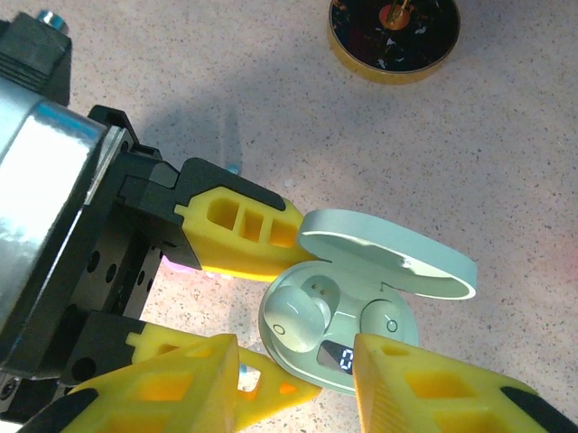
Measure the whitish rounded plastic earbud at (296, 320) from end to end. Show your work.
Physical size ≈ 2.2 cm
Endpoints: (270, 294), (318, 342)
Size in the image = √((318 − 270)² + (342 − 294)²) = 68 px
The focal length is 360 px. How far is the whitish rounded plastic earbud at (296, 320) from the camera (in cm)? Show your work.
Distance from the camera = focal length × physical size / size in the image = 360 × 2.2 / 68 = 11.6 cm
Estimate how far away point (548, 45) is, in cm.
42.8
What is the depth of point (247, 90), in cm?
41.5
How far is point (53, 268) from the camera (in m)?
0.099
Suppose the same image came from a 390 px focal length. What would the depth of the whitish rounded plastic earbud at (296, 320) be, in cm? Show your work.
Distance from the camera = focal length × physical size / size in the image = 390 × 2.2 / 68 = 12.6 cm
